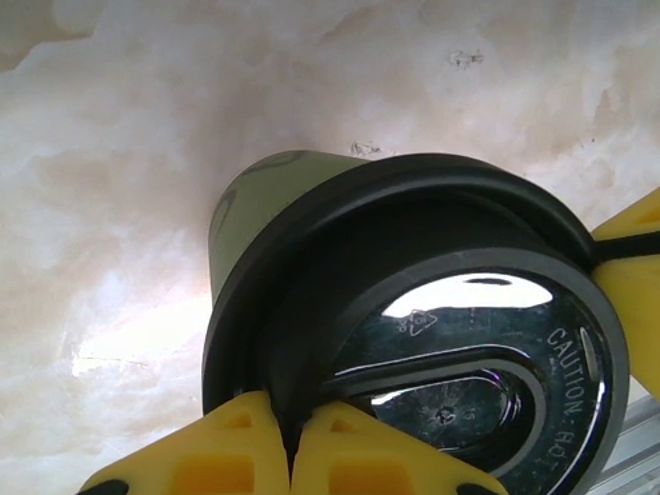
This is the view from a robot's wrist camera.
Q1. Which is closest to the camera between pixel (340, 442) and pixel (616, 240)? Answer in a sentence.
A1. Looking at pixel (340, 442) and pixel (616, 240), what sits nearer the lens is pixel (340, 442).

Q2. Which is closest to the camera between pixel (267, 144) and pixel (162, 486)? Answer in a sentence.
A2. Looking at pixel (267, 144) and pixel (162, 486), what sits nearer the lens is pixel (162, 486).

Q3. Which is closest to the camera between pixel (42, 350) and pixel (615, 383)? Answer in a sentence.
A3. Looking at pixel (42, 350) and pixel (615, 383), what sits nearer the lens is pixel (615, 383).

Q4. Distance of pixel (423, 283) from the lens? [millimeters] A rough figure will do. Answer in a sentence.
A4. From the lens, pixel (423, 283) is about 84 millimeters away.

Q5. Between pixel (423, 283) and pixel (267, 144), what's the distance? [millimeters] A rough figure will do. Answer in a sentence.
A5. Going straight from pixel (423, 283) to pixel (267, 144) covers 124 millimeters.

